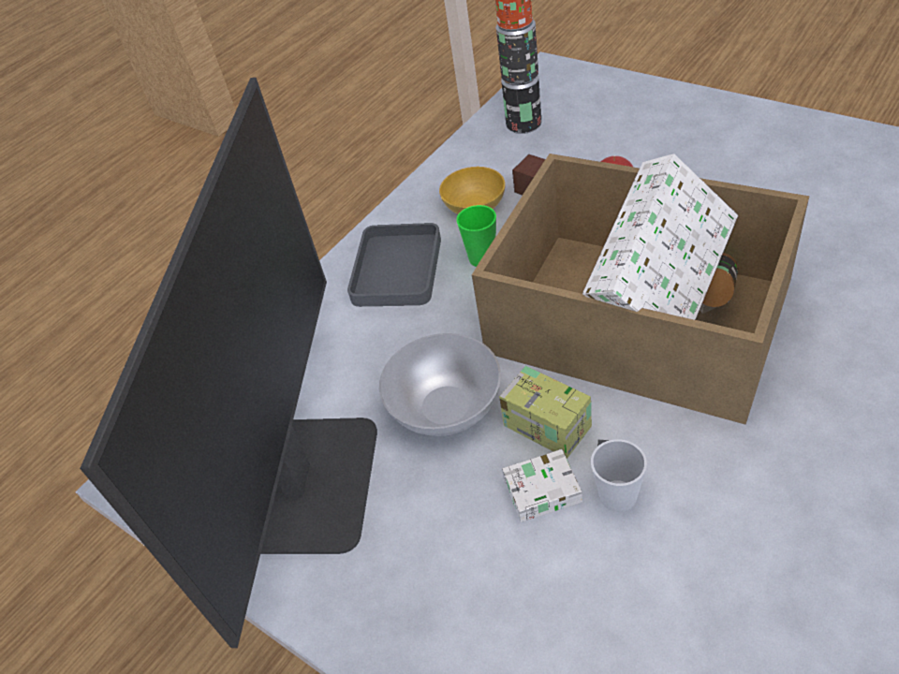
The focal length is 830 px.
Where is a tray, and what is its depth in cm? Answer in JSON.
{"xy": [395, 265], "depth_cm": 146.6}
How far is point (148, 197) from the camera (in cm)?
281.2
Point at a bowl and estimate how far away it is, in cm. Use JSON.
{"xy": [440, 384], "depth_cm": 126.4}
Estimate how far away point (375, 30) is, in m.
3.393
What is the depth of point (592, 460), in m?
1.046
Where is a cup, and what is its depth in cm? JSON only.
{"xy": [478, 237], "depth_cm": 137.3}
